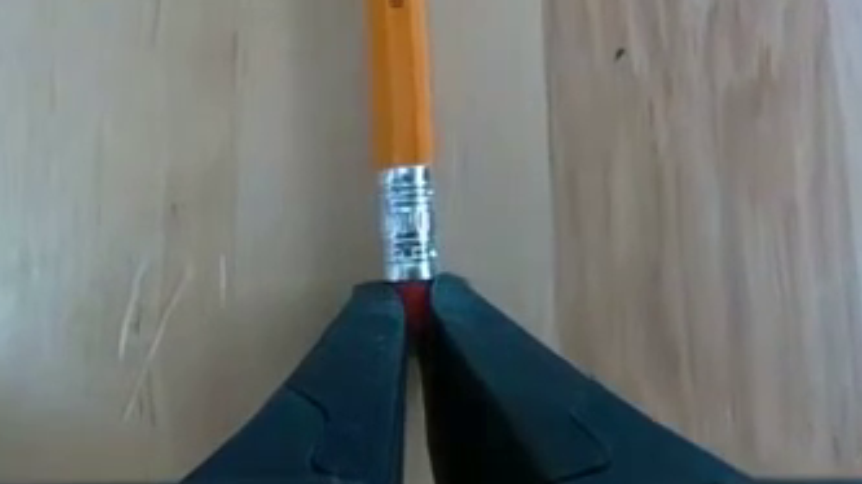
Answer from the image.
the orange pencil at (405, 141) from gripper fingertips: 2.7 cm.
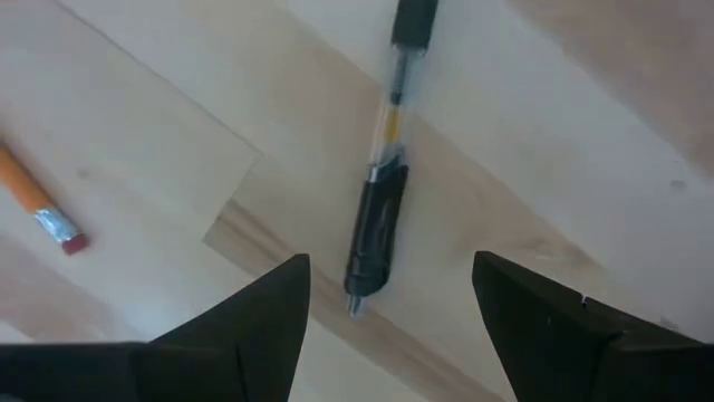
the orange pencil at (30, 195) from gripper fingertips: 13.5 cm.
